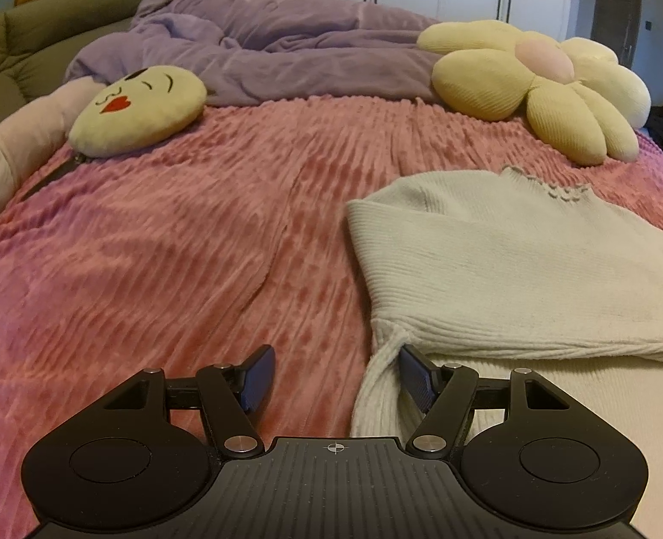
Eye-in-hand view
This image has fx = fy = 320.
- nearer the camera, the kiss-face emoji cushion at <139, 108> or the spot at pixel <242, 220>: The spot at pixel <242, 220>
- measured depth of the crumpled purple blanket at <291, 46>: 63 cm
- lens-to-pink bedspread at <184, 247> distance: 23 cm
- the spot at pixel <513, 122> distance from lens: 43 cm
